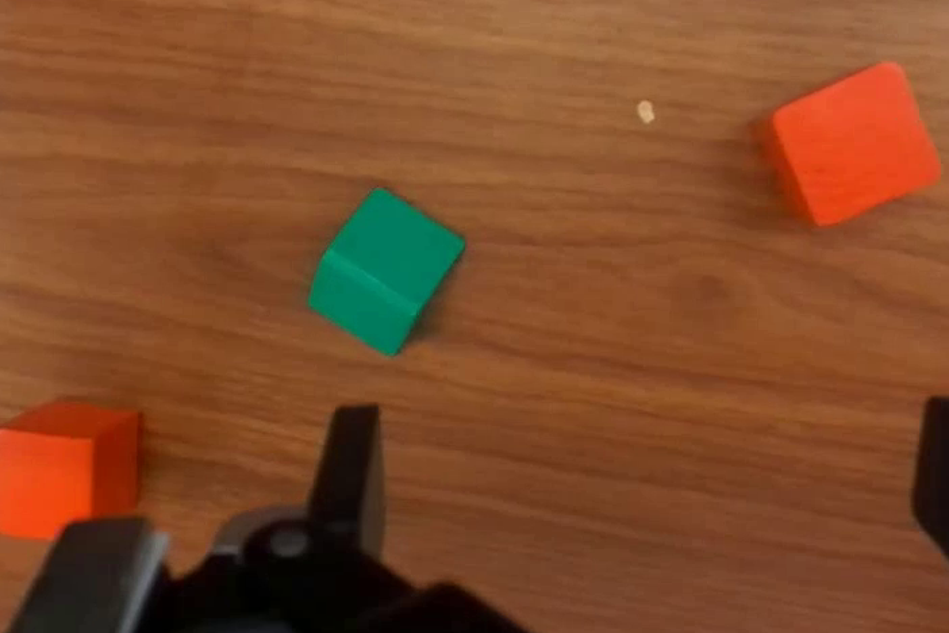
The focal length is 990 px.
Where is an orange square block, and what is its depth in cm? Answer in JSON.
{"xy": [849, 152], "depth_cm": 22.1}
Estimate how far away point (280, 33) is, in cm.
26.8
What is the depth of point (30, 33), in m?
0.28
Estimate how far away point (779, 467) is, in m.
0.27
